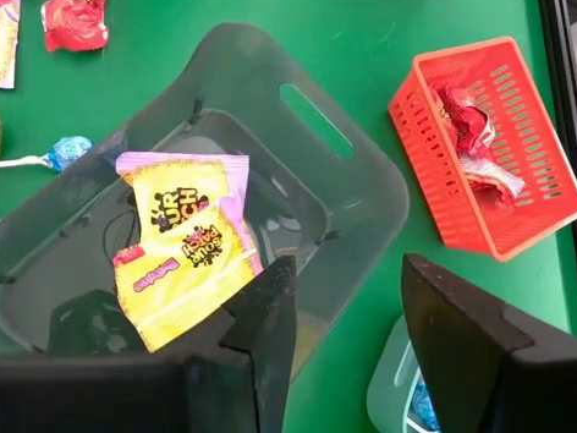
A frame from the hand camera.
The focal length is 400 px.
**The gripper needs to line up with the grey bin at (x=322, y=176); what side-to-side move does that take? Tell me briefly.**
0.2 cm left.

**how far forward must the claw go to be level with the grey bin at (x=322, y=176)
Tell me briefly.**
Something like 15.6 cm.

